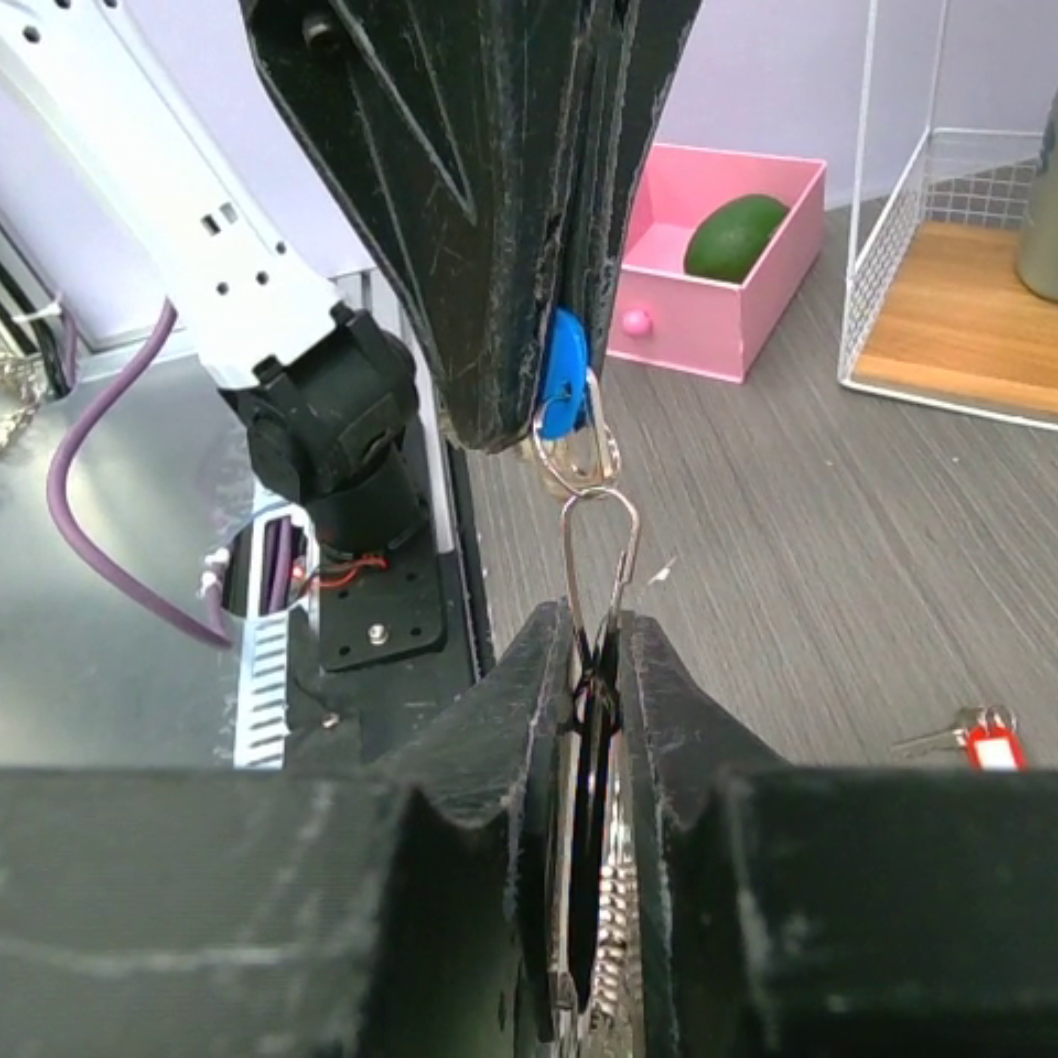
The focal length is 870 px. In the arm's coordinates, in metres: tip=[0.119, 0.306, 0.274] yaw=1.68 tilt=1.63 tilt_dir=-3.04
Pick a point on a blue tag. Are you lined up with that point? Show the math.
Blue tag: pixel (567, 373)
Where the gripper would land, going straight down: (698, 1024)
Gap right in the picture ≈ 0.001 m
Gap up in the picture ≈ 0.022 m
Picture right, in the arm's axes = (cos(yaw), sin(yaw)) = (cos(1.68), sin(1.68)) = (-0.109, 0.994)
Picture up, in the arm's axes = (-sin(yaw), cos(yaw)) = (-0.994, -0.109)
Move = gap right * picture right + gap up * picture up = 0.001 * (-0.109, 0.994) + 0.022 * (-0.994, -0.109) = (-0.022, -0.001) m
Target = tip + move = (0.119, 0.306) + (-0.022, -0.001) = (0.097, 0.305) m
Length of the move = sqrt((-0.022)^2 + (-0.001)^2) = 0.022 m
Lined up (within 0.02 m)? 0.022 >= 0.02, so no
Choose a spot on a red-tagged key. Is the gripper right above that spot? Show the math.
Red-tagged key: pixel (992, 748)
Where the gripper would land, going straight down: (698, 1024)
Gap right in the picture ≈ 0.139 m
Gap up in the picture ≈ 0.102 m
Picture right, in the arm's axes = (cos(yaw), sin(yaw)) = (cos(1.68), sin(1.68)) = (-0.109, 0.994)
Picture up, in the arm's axes = (-sin(yaw), cos(yaw)) = (-0.994, -0.109)
Move = gap right * picture right + gap up * picture up = 0.139 * (-0.109, 0.994) + 0.102 * (-0.994, -0.109) = (-0.117, 0.127) m
Target = tip + move = (0.119, 0.306) + (-0.117, 0.127) = (0.002, 0.433) m
Length of the move = sqrt((-0.117)^2 + 0.127^2) = 0.173 m
Lined up (within 0.02 m)? 0.173 >= 0.02, so no
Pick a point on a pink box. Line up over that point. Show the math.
Pink box: pixel (679, 320)
Where the gripper would land, going straight down: (698, 1024)
Gap right in the picture ≈ 0.017 m, after correcting for the viewing angle (in raw pixels, the point is left of the landing spot)
Gap up in the picture ≈ 0.393 m
Picture right, in the arm's axes = (cos(yaw), sin(yaw)) = (cos(1.68), sin(1.68)) = (-0.109, 0.994)
Picture up, in the arm's axes = (-sin(yaw), cos(yaw)) = (-0.994, -0.109)
Move = gap right * picture right + gap up * picture up = 0.017 * (-0.109, 0.994) + 0.393 * (-0.994, -0.109) = (-0.392, -0.026) m
Target = tip + move = (0.119, 0.306) + (-0.392, -0.026) = (-0.273, 0.280) m
Length of the move = sqrt((-0.392)^2 + (-0.026)^2) = 0.393 m
Lined up to begin with (within 0.02 m)? 0.393 >= 0.02, so no
